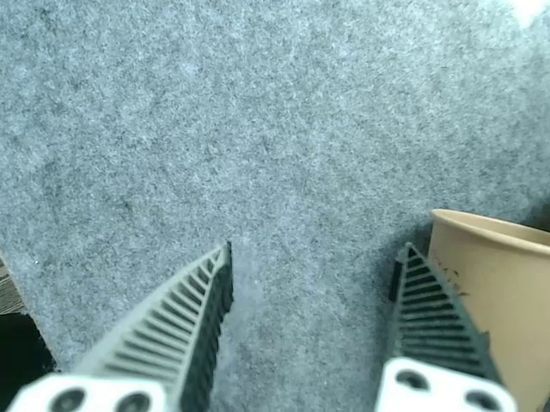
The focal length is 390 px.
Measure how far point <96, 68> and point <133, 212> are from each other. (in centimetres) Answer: About 7.0 cm
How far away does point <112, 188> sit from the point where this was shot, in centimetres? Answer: About 19.1 cm
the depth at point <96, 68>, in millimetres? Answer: About 185 mm
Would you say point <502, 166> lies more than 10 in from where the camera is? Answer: No
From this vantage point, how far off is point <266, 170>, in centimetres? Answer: About 18.8 cm
